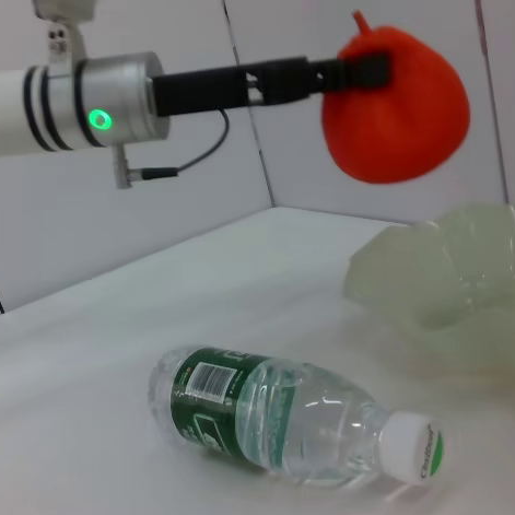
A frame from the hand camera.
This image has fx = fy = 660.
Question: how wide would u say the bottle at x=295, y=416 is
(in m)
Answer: approximately 0.061 m

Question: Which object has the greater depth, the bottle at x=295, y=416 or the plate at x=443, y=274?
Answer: the plate

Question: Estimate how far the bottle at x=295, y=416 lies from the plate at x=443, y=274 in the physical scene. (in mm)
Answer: approximately 230 mm

